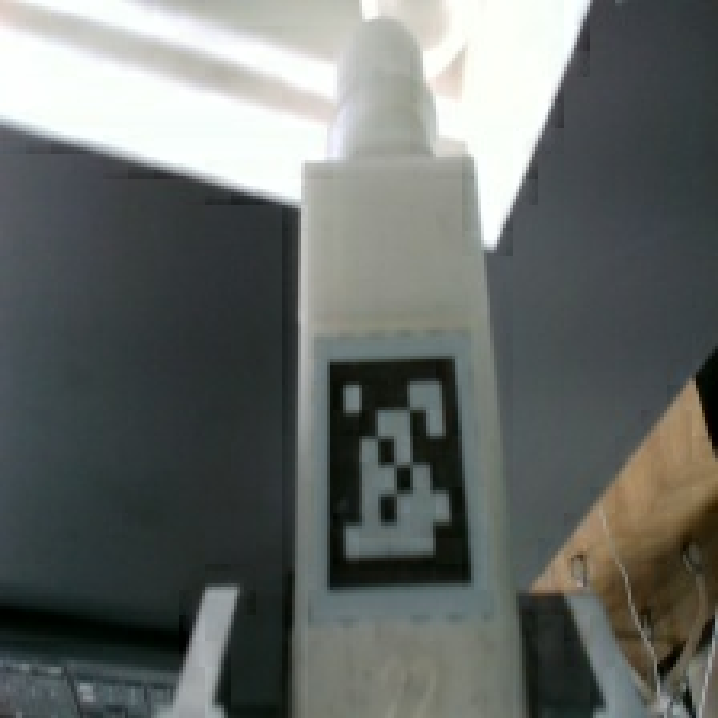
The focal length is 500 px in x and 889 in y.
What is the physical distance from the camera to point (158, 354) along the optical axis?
0.837ft

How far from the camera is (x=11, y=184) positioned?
20.2 cm

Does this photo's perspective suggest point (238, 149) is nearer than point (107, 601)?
Yes

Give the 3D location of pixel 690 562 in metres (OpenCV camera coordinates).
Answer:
(1.367, 0.493, 2.124)

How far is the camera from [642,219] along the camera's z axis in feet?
0.72

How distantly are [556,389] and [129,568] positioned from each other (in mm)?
305

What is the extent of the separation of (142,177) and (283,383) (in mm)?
94

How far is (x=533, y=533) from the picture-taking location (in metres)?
0.36

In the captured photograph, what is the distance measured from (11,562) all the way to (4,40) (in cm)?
30.5

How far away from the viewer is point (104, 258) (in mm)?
222

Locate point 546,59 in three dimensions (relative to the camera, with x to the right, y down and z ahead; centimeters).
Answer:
(5.2, -4.7, 14.6)

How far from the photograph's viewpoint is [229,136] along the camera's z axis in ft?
0.51

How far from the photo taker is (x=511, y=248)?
0.23 m

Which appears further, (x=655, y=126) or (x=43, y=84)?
(x=655, y=126)

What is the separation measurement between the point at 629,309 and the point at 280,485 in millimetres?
205

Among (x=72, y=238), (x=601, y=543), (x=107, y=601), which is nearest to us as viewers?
(x=72, y=238)

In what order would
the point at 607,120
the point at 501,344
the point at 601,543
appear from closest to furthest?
the point at 607,120 → the point at 501,344 → the point at 601,543

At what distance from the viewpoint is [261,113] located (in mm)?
154

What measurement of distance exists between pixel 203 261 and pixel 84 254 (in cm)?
5.1

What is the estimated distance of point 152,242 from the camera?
21.8 centimetres

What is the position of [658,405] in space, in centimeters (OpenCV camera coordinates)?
(16.7, 1.7, 28.8)

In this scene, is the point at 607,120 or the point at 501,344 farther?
the point at 501,344
